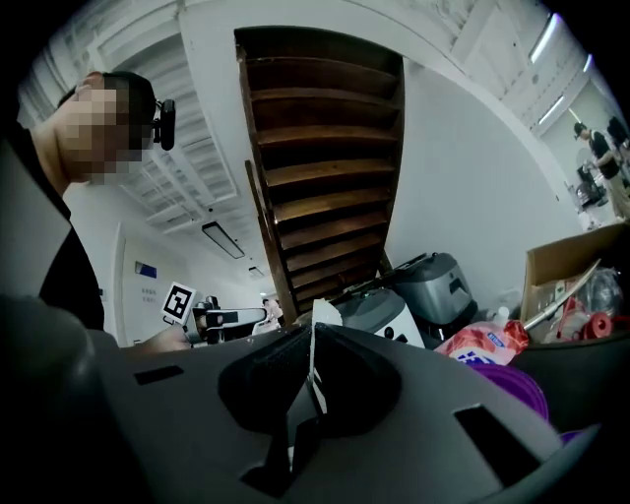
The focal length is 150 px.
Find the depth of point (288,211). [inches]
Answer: The depth is 45.1 in.
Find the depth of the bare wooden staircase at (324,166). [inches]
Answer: The depth is 41.5 in.
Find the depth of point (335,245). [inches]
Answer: The depth is 63.4 in.
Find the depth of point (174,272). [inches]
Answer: The depth is 56.8 in.
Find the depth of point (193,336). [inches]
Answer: The depth is 7.2 in.
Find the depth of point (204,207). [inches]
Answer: The depth is 54.9 in.
